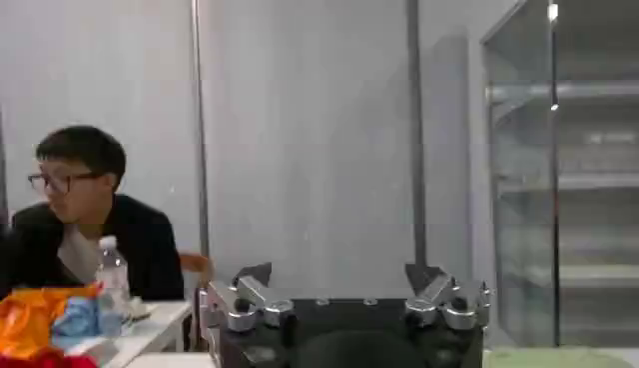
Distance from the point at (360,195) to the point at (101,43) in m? about 1.79 metres
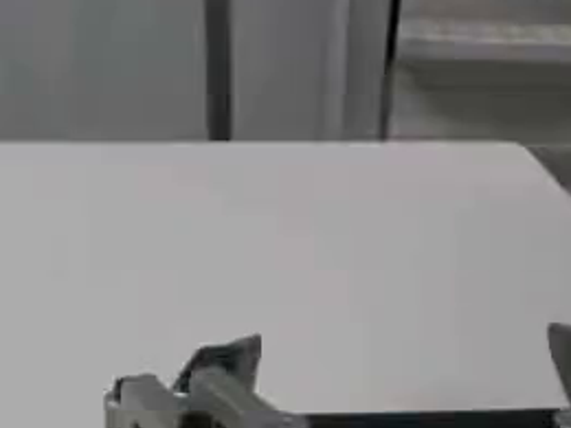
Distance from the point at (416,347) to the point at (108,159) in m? about 0.33 metres
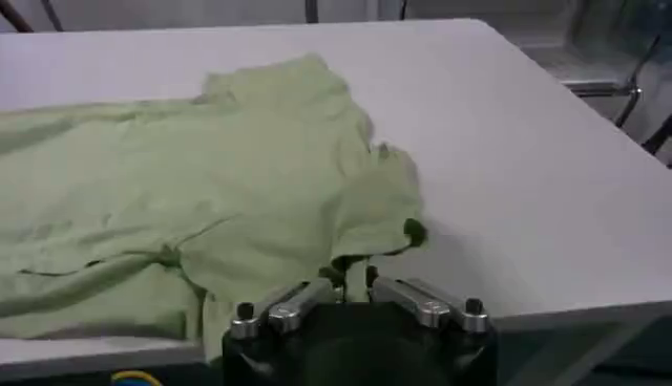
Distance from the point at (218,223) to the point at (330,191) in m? about 0.10 metres
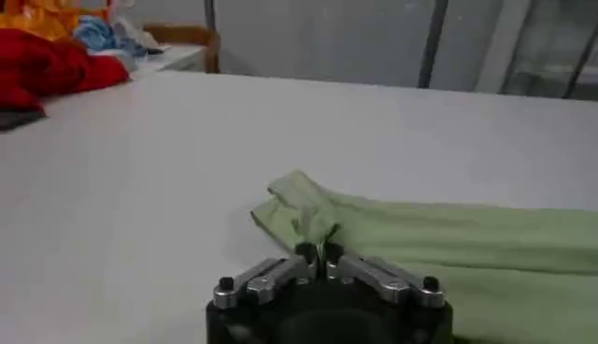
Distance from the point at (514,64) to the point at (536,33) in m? about 0.16 metres
